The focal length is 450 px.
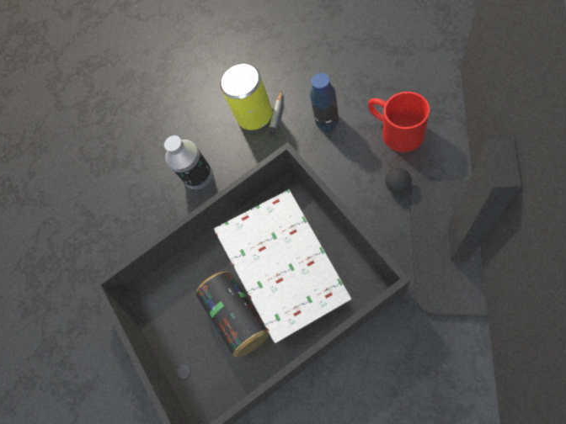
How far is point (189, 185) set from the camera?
828 mm

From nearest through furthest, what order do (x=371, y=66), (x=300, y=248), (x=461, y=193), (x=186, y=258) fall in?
(x=300, y=248), (x=461, y=193), (x=186, y=258), (x=371, y=66)

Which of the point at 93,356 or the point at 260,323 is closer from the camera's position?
the point at 260,323

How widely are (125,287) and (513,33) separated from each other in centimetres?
67.6

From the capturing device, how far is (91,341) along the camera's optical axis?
76.7 cm

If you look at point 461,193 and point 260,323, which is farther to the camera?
point 461,193

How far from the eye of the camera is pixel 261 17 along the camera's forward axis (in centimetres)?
97.6

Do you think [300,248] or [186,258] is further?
[186,258]

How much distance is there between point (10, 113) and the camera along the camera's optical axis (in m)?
1.01

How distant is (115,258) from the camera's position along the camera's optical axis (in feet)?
2.69

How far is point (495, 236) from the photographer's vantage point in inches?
21.57

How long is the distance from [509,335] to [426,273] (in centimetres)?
20.5

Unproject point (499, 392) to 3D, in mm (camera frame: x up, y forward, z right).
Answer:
(-216, 546, 258)

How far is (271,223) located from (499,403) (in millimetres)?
371

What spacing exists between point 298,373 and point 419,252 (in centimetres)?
26.5

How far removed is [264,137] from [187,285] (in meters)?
0.31

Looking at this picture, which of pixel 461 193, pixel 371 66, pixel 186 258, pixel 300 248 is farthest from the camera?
pixel 371 66

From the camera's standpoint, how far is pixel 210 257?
782mm

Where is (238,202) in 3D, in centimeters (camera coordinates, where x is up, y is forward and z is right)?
(1.7, 78.9, -7.9)

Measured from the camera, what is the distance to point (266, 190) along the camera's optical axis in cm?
81.1

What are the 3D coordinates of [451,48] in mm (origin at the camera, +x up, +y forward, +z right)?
(309, 855, 317)

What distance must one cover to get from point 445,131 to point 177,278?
0.54 meters

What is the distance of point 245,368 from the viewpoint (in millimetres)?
700
